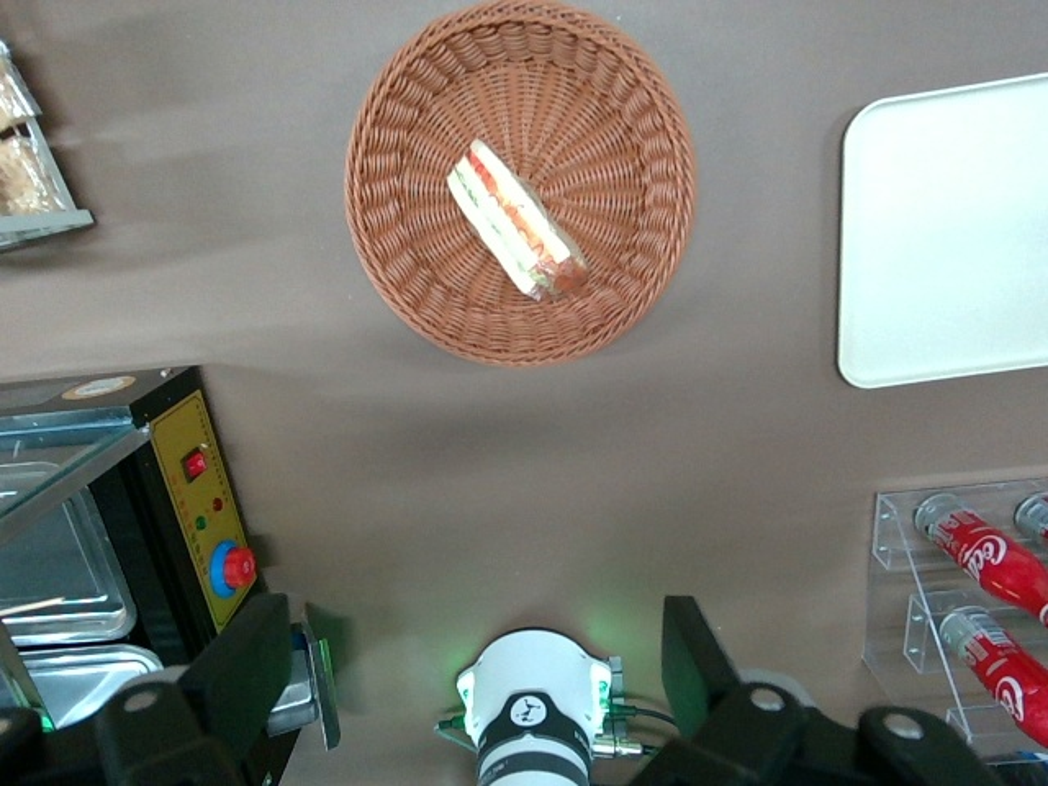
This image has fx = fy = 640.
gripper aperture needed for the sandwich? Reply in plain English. Maybe 5.4 cm.
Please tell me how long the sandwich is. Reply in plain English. About 14.5 cm.
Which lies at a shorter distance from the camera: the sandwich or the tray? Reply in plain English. Pretty sure it's the sandwich.
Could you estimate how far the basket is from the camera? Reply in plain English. About 59.1 cm.
